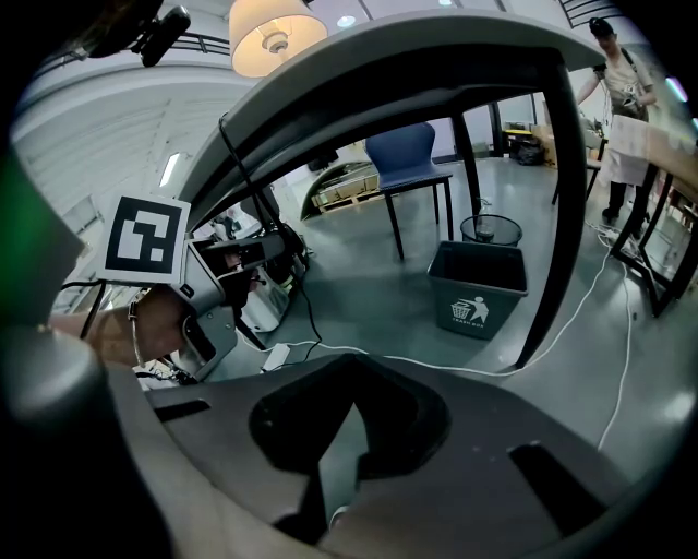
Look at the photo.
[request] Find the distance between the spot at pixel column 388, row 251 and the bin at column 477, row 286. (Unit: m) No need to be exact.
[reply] 0.77
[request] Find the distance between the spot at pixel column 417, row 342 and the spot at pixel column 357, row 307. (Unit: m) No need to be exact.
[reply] 0.35
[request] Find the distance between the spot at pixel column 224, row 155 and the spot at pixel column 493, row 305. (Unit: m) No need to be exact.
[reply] 0.66
